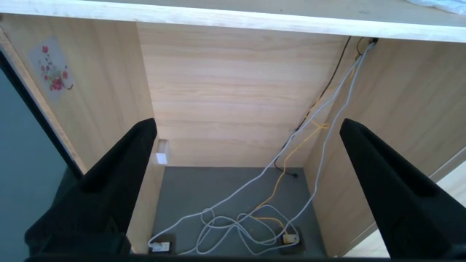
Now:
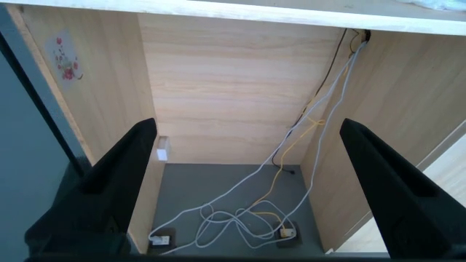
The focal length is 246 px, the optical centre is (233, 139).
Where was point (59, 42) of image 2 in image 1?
[45, 51]
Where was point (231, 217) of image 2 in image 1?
[232, 222]
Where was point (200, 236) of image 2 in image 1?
[201, 243]
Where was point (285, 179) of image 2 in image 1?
[288, 182]
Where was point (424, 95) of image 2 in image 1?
[437, 102]
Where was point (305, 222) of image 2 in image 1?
[308, 227]
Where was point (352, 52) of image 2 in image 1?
[359, 53]
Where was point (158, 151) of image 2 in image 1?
[157, 154]
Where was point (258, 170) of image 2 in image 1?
[262, 174]
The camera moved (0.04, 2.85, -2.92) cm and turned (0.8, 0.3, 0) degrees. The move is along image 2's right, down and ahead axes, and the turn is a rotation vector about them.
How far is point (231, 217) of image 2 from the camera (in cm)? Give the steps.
Same point in image 1: (232, 222)
Lens distortion: small
Without the rotation = (232, 222) rotated by (-0.8, -0.3, 0) degrees = (231, 226)
Parallax in y = 226 - 217 = 9 px, too small to triangulate
Estimated depth ~ 106.5 cm
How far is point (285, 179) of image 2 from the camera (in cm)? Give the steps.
Same point in image 1: (288, 182)
Lens distortion: small
Without the rotation = (288, 182) rotated by (-0.8, -0.3, 0) degrees = (287, 185)
Parallax in y = 185 - 179 = 6 px, too small to triangulate
Estimated depth ~ 119.5 cm
